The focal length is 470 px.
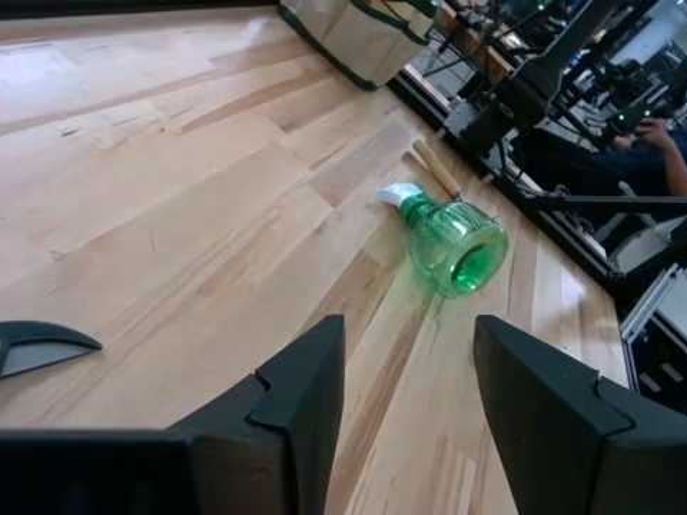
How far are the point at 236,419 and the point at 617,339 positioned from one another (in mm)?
770

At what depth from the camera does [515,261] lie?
0.64m

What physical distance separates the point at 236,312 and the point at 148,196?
107 mm

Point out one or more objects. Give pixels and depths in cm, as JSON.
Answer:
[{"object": "spray bottle", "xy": [452, 251], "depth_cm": 42.0}]

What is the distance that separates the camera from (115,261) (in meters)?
0.29

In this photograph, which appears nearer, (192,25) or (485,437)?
(485,437)

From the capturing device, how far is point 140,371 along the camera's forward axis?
0.26m

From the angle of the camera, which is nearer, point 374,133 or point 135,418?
point 135,418

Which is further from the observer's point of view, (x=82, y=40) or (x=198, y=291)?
(x=82, y=40)

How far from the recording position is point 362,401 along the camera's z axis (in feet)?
1.10

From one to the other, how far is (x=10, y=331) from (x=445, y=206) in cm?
35.6

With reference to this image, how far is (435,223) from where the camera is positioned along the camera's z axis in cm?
45.2

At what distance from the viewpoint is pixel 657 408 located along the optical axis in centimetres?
6.1

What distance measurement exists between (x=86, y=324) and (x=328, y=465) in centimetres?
22.1

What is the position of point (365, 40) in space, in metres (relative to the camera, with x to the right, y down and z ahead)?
(0.031, -0.297, 0.634)

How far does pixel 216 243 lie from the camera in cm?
34.8

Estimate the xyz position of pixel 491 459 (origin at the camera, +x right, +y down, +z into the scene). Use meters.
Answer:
(0.122, 0.167, 0.373)

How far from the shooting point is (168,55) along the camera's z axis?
0.46 m
